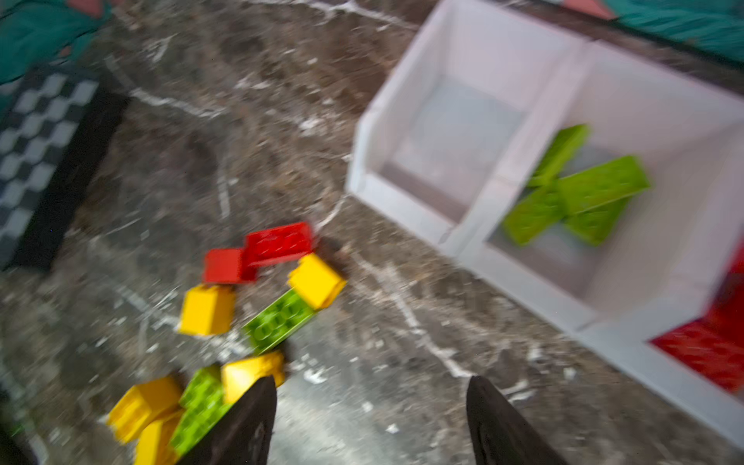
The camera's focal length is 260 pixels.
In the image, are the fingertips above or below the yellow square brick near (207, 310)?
below

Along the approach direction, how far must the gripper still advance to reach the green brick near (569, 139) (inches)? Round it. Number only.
7

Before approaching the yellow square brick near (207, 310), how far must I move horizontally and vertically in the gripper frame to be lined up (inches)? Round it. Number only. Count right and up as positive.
[-6, -3]

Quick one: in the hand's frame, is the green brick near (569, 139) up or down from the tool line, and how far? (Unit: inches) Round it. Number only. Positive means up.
2

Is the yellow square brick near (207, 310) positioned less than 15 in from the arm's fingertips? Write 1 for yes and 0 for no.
1

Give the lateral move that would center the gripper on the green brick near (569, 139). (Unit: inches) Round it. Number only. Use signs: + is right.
7

